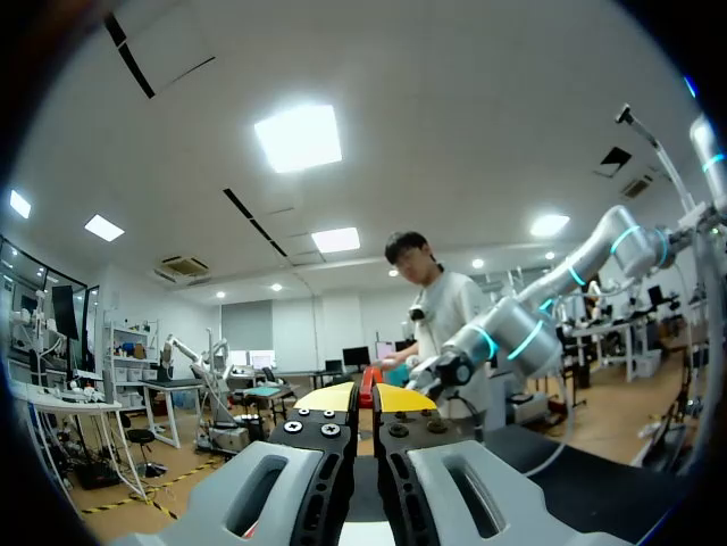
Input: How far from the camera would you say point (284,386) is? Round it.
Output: approx. 2.35 metres
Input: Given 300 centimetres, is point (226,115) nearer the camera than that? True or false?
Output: true
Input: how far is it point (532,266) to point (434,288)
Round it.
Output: approx. 5.14 metres
